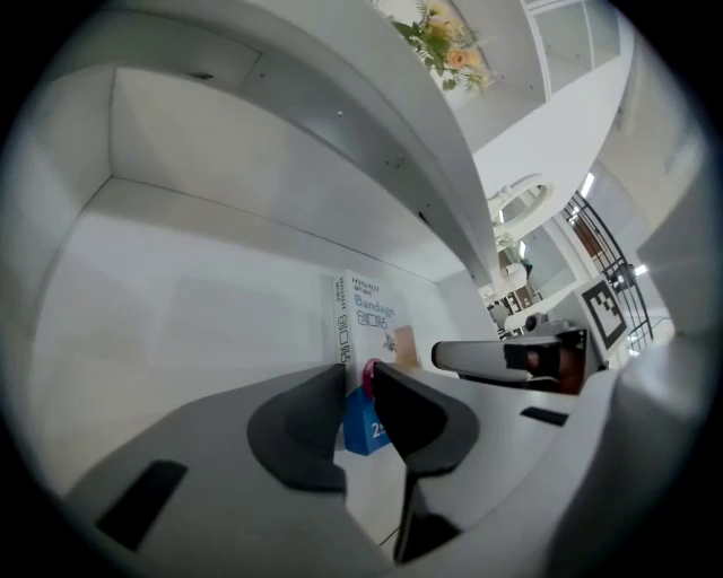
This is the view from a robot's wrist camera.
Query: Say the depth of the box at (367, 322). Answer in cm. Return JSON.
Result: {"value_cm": 13.1}
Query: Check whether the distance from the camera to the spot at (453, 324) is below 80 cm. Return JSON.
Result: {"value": true}
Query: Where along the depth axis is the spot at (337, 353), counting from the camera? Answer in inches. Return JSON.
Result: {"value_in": 4.6}
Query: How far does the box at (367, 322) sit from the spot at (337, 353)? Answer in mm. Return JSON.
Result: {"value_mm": 34}
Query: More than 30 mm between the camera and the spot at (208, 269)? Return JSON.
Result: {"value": true}
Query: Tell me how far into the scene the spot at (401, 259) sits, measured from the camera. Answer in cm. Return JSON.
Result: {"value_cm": 24.9}
